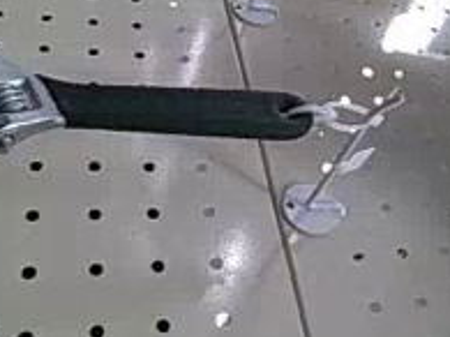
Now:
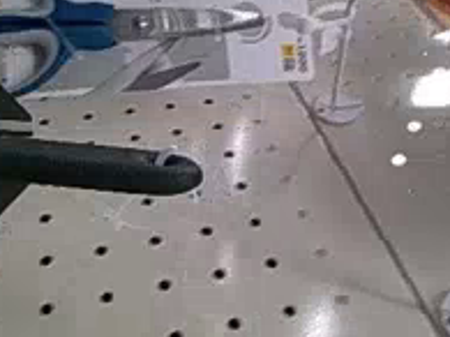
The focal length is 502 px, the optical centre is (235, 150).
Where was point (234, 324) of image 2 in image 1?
[94, 166]
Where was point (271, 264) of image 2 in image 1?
hidden
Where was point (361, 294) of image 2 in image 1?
[220, 168]
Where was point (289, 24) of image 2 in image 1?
out of view
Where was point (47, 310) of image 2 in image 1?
out of view
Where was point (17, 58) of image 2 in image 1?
out of view
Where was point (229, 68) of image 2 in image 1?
out of view
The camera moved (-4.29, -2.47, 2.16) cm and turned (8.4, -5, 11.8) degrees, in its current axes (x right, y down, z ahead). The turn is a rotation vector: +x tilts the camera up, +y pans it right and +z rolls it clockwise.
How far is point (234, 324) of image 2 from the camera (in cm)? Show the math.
Match in image 1: (94, 166)
Lens distortion: small
Corrected for the turn = (94, 166) rotated by (-8.4, 5, -11.8) degrees = (152, 263)
Shift in x = 152 - 234 = -82 px
Pixels from centre = 152 - 235 = -83 px
Depth = (focal length * move right - pixels from centre * move ahead) / shift = (502 * (-4.29) - (-83) * 2.16) / (-82) = (-2153.58 - (-179.28)) / (-82) = -1974.3 / (-82) = 24.1 cm
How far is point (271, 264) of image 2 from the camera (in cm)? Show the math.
Match in image 1: hidden, so can't triangulate
Estimated depth: about 27.2 cm
